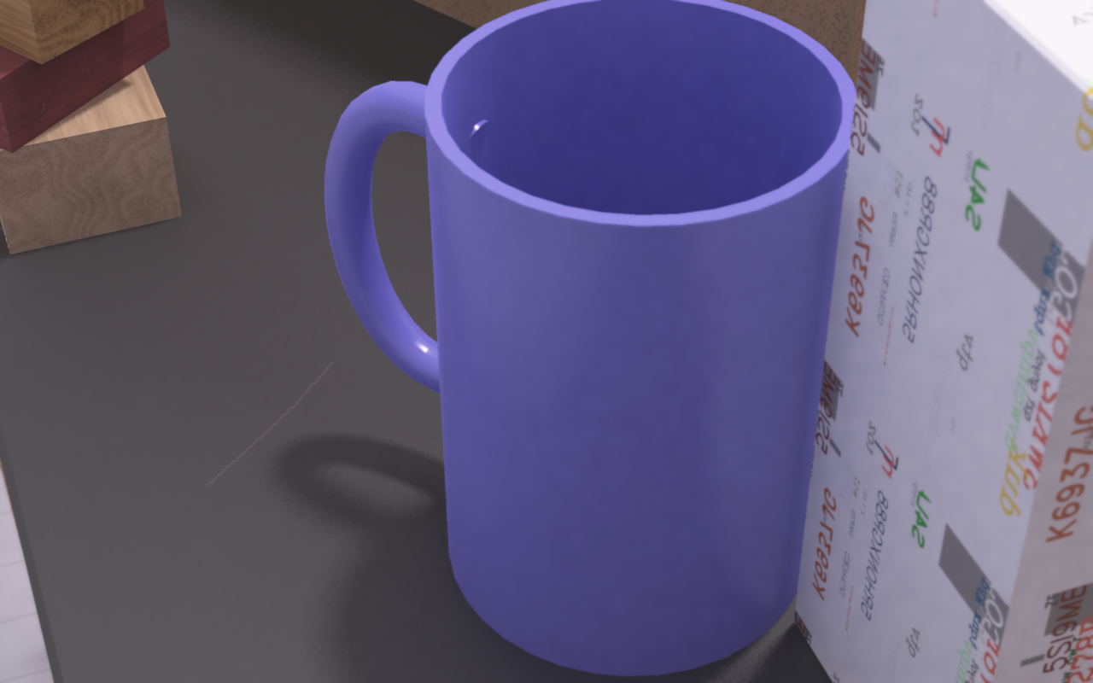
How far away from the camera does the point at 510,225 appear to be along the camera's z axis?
1.045 feet

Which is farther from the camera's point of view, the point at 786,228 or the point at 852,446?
the point at 852,446

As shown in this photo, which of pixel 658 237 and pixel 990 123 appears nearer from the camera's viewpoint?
pixel 990 123

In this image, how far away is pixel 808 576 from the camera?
1.241 feet

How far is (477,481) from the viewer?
367 mm

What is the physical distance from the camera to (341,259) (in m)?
0.41

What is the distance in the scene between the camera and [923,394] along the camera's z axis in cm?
31.1

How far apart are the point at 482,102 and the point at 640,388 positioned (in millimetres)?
70

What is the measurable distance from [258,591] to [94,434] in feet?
0.22

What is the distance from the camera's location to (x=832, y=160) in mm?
323

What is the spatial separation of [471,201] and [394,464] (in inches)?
4.76

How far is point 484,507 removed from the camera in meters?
0.37

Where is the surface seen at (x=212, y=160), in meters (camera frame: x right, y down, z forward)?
(-0.094, -0.051, 0.525)

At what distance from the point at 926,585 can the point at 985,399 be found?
0.05m

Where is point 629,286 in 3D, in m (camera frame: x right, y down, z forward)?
(0.014, -0.009, 0.317)

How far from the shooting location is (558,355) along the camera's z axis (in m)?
0.33

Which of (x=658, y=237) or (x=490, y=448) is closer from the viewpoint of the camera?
(x=658, y=237)
